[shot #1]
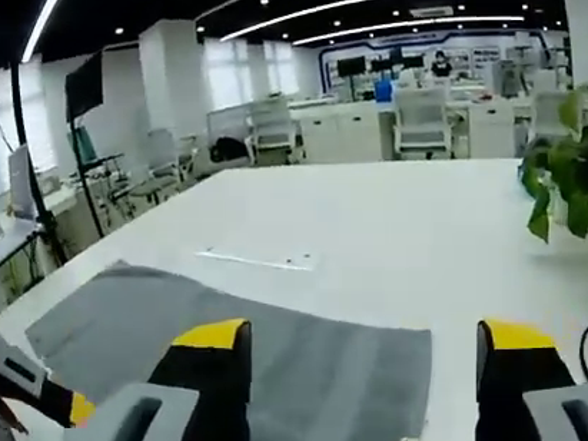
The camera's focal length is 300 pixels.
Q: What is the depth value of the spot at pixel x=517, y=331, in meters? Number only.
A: 0.08
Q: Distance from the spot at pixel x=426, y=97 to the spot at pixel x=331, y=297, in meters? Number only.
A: 2.47
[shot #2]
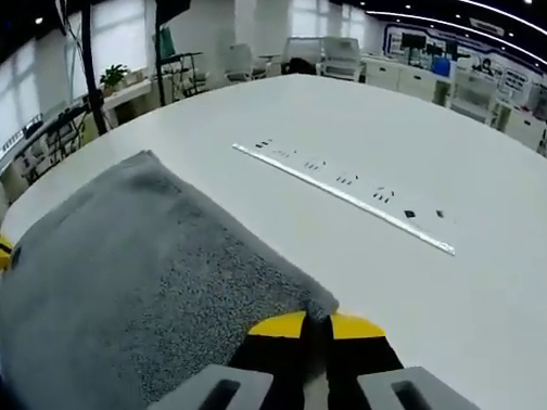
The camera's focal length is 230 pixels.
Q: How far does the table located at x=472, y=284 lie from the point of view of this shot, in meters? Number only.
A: 0.11
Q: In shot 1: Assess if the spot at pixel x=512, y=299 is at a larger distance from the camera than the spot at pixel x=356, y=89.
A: No
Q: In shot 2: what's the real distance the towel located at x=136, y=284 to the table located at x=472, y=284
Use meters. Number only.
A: 0.24
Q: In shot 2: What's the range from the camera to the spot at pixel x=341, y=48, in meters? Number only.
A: 2.09
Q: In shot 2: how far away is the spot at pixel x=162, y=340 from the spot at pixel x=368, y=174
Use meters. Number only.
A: 0.23
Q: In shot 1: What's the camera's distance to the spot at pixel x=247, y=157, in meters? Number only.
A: 2.77
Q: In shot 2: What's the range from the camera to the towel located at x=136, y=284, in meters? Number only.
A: 0.13
